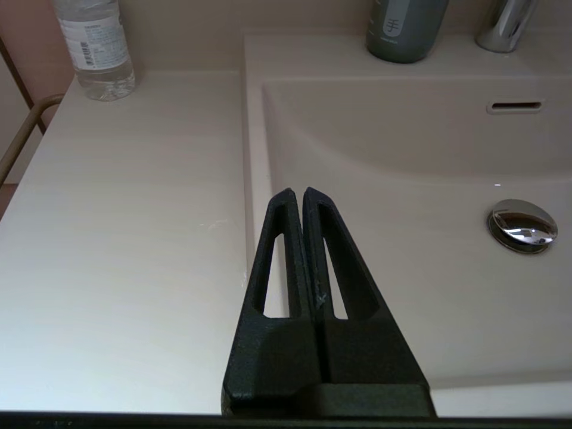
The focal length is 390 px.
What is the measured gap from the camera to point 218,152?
399 millimetres

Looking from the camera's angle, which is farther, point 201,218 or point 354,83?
point 354,83

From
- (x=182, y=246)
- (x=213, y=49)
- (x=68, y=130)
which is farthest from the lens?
(x=213, y=49)

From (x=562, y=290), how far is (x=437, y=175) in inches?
7.00

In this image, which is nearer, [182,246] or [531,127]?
[182,246]

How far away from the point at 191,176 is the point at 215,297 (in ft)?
0.45

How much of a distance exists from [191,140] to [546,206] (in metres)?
0.41

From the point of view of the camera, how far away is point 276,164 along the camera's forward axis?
1.218 ft

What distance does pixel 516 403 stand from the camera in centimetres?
21.8

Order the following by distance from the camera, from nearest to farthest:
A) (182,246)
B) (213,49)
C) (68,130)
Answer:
(182,246), (68,130), (213,49)

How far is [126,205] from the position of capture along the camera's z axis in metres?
0.34

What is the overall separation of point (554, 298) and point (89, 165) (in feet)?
1.55

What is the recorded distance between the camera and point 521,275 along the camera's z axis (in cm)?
39.5

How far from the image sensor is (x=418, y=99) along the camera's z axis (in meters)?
0.43

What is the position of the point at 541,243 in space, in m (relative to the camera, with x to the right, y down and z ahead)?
(0.264, 0.031, 0.409)

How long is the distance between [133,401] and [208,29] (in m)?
0.42

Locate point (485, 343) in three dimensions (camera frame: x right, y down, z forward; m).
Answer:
(0.176, 0.115, 0.346)

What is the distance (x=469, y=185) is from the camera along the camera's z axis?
1.576 feet

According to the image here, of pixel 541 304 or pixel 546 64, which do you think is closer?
pixel 541 304

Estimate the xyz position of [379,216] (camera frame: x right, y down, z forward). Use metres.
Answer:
(0.104, 0.003, 0.437)

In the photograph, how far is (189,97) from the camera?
46.6cm

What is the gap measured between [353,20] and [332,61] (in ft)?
0.29

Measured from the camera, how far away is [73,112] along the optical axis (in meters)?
0.43
